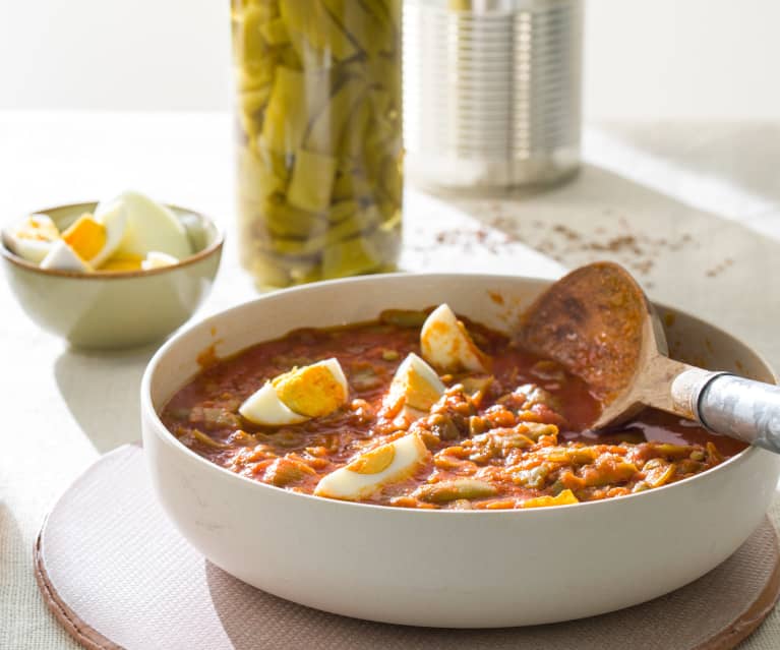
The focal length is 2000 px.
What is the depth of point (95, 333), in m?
1.02
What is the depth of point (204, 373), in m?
0.90
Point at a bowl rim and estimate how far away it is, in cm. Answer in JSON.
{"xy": [323, 500], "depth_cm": 72.1}
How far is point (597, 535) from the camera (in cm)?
72.3
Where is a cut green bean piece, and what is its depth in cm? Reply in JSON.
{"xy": [311, 181], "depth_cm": 109.1}
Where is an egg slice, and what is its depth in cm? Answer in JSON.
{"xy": [375, 469], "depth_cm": 79.0}
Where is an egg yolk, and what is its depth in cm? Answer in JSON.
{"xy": [310, 391], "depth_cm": 86.6}
